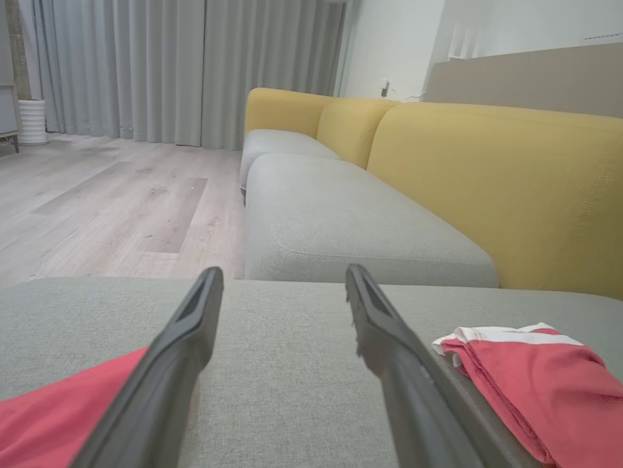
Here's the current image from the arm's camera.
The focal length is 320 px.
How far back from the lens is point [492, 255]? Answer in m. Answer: The depth is 0.834 m.
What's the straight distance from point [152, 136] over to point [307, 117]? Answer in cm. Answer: Roughly 183.2 cm in a straight line.
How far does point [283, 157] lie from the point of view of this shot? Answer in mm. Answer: That's 1438 mm.
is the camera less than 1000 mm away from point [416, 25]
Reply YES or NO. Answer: NO
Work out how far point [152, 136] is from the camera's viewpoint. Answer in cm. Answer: Close to 338.6 cm.
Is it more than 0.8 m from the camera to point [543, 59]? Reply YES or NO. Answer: YES
